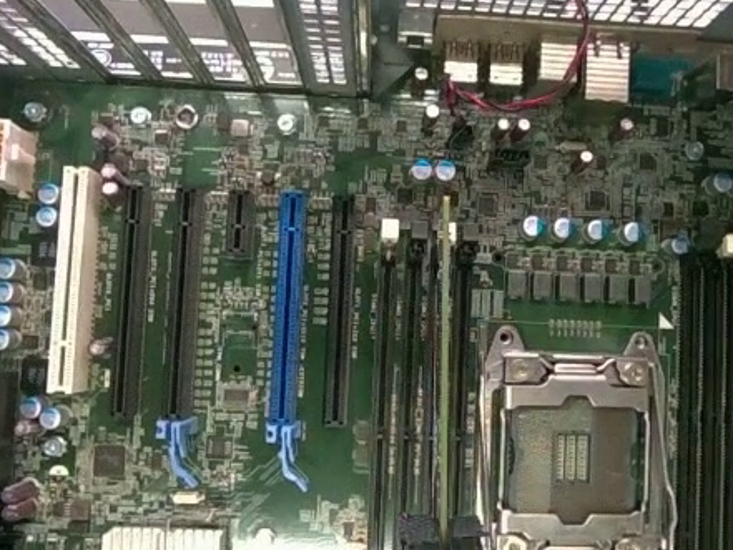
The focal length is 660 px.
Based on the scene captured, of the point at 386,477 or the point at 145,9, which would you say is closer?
the point at 145,9

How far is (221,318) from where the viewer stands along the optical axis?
0.263 meters

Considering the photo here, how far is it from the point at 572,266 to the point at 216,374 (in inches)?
5.87

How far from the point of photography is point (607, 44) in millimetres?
242

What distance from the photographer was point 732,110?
0.885ft

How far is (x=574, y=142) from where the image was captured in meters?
0.265

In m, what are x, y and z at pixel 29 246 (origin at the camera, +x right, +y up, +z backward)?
(-0.132, 0.011, -0.265)

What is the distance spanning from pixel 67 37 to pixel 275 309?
0.392 ft

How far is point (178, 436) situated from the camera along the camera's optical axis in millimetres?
245

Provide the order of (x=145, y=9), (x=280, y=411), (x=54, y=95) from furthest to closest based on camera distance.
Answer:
(x=54, y=95)
(x=280, y=411)
(x=145, y=9)

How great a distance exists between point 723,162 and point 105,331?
0.263m

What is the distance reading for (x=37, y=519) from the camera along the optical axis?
0.842ft

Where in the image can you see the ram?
(447, 387)

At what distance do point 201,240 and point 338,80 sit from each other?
3.24 inches

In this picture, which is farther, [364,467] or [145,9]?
[364,467]

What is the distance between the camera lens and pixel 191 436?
0.848 feet

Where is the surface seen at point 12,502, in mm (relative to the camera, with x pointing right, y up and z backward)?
(-131, -85, -247)

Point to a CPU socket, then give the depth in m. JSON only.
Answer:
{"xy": [569, 454], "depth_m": 0.254}

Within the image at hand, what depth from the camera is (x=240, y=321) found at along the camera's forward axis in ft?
0.862
